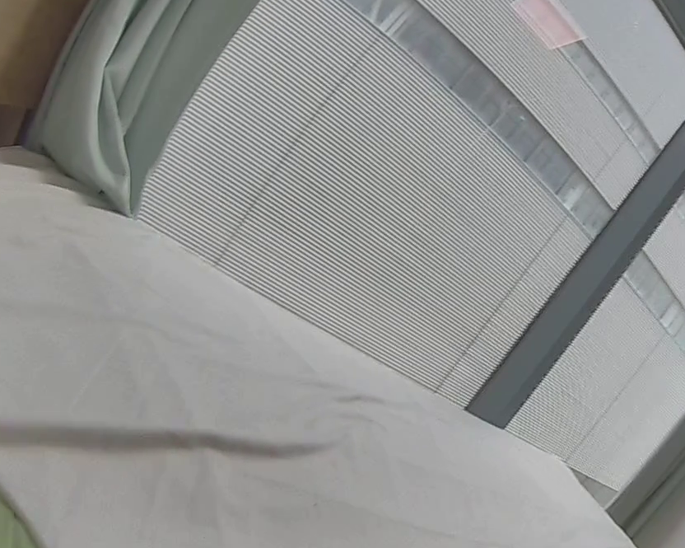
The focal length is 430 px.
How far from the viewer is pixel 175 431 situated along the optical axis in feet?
1.444

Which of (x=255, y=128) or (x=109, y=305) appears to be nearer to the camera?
(x=109, y=305)

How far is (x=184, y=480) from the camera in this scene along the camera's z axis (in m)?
0.382

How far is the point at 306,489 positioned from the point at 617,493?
6.090 ft

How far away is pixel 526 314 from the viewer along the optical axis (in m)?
1.409

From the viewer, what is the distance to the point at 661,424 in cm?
152.7

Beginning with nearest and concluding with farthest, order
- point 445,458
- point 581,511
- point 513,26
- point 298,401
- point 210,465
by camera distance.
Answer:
point 210,465 < point 298,401 < point 445,458 < point 581,511 < point 513,26

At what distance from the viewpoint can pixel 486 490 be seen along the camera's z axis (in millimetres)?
753

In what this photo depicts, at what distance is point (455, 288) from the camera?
132.4 centimetres

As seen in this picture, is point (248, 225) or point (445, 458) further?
point (248, 225)

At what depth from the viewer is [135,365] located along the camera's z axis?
51.1cm

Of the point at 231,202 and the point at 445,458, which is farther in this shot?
the point at 231,202

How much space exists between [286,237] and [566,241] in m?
0.930

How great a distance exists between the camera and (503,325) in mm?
1397

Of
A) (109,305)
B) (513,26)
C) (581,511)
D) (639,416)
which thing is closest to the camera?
(109,305)

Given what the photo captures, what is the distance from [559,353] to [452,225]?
1.906 ft

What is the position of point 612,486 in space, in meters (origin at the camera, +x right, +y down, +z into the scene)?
(1.240, 0.975, 1.554)

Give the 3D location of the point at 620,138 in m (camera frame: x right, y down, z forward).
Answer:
(0.930, -0.533, 1.302)

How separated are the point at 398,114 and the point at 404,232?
1.074 ft

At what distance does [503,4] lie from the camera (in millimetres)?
1131

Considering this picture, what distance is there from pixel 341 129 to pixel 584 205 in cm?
86.0

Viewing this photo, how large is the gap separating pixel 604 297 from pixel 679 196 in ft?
1.594

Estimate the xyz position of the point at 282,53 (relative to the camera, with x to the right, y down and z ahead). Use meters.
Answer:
(-0.167, -0.546, 1.074)
